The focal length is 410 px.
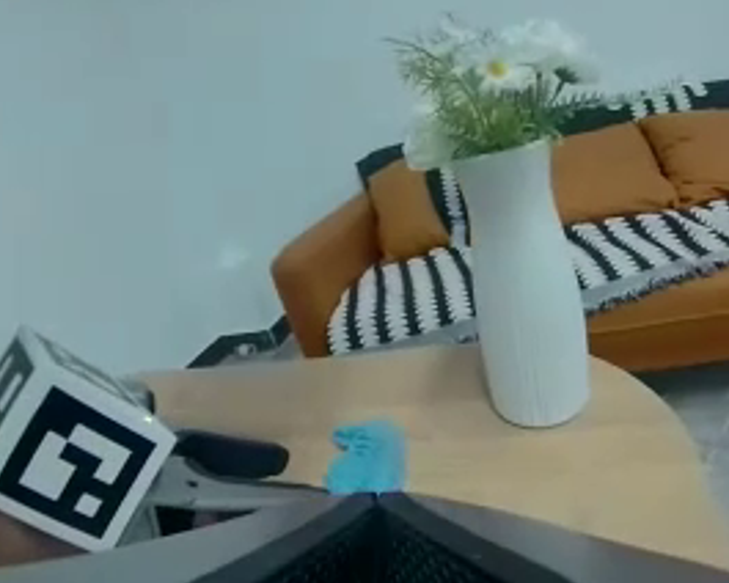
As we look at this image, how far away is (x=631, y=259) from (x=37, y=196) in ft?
5.288

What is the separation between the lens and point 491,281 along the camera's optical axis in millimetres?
318

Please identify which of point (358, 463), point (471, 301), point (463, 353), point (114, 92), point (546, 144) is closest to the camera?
point (546, 144)

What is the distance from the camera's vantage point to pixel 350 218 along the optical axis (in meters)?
1.116

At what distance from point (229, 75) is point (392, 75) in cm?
59.4

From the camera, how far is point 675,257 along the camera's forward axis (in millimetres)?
671

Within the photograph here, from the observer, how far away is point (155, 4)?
1.294m

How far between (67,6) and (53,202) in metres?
0.763

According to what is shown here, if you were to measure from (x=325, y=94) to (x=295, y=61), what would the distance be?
156mm

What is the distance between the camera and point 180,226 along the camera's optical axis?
1.677 metres

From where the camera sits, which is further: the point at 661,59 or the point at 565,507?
the point at 661,59

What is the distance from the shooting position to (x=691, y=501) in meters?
0.222

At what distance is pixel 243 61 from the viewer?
133.5cm

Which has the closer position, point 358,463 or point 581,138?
point 358,463

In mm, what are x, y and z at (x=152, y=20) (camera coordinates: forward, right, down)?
(1324, -811, -1024)

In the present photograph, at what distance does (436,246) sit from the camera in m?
1.045

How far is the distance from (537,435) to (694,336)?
21.02 inches

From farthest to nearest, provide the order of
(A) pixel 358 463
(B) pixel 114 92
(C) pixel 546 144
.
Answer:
(B) pixel 114 92, (A) pixel 358 463, (C) pixel 546 144

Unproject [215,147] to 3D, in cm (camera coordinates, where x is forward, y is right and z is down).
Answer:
(149.8, -57.0, -55.0)

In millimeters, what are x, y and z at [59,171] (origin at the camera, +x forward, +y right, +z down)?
(1182, -1013, -394)

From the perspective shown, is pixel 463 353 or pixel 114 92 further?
pixel 114 92

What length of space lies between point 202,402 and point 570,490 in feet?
1.594

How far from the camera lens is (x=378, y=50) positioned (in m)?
1.215
